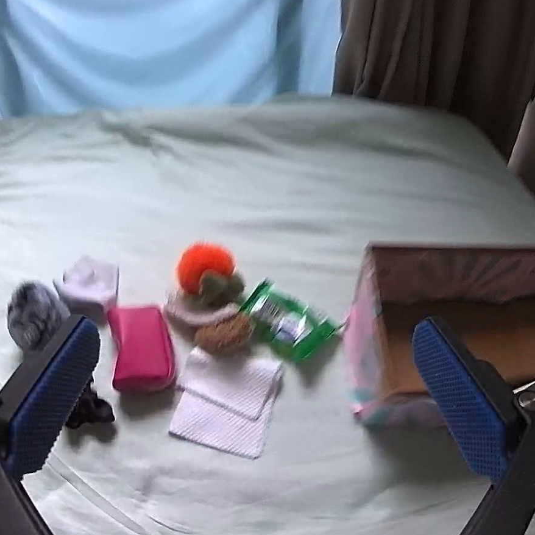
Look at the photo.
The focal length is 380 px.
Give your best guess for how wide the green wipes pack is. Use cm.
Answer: ~6.0 cm.
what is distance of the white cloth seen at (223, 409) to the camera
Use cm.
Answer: ~35.2 cm.
